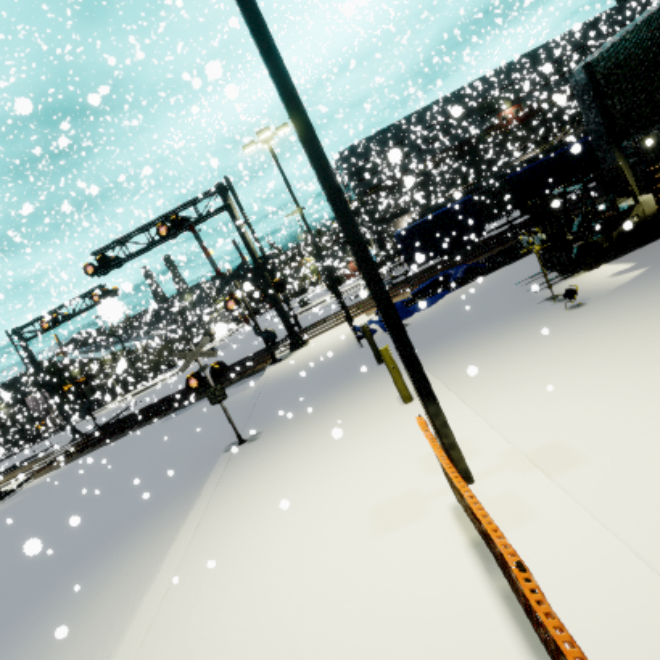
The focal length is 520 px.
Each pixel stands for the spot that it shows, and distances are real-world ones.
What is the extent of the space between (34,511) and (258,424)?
35.8 feet

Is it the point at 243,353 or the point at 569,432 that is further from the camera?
the point at 243,353

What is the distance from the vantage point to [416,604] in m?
4.41

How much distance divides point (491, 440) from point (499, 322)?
22.9ft

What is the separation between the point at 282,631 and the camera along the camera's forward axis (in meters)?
4.80

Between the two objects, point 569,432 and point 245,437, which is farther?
point 245,437

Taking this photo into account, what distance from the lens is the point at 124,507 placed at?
12873mm

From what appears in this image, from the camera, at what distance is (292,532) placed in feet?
22.3

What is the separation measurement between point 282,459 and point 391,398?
2584 millimetres

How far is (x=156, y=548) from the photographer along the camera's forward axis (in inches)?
360

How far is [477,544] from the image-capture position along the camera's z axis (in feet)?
16.0

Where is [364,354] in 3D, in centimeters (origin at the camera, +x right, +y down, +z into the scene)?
(104, 87, 1652)

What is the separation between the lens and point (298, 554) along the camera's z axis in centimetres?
611

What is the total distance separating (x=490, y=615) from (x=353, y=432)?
19.1 feet

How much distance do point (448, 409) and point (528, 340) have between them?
128 inches

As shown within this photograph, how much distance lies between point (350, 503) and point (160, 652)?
115 inches

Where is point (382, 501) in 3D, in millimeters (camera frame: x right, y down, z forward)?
(653, 2233, 6537)

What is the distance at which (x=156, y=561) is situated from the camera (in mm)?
8547

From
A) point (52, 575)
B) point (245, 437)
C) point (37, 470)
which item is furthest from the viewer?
point (37, 470)

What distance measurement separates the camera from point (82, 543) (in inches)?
453

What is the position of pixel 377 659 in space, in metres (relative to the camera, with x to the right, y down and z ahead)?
(0.37, 2.66, 3.98)

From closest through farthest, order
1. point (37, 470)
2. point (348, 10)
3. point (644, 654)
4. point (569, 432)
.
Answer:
point (644, 654) → point (348, 10) → point (569, 432) → point (37, 470)

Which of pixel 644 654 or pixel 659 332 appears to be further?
pixel 659 332
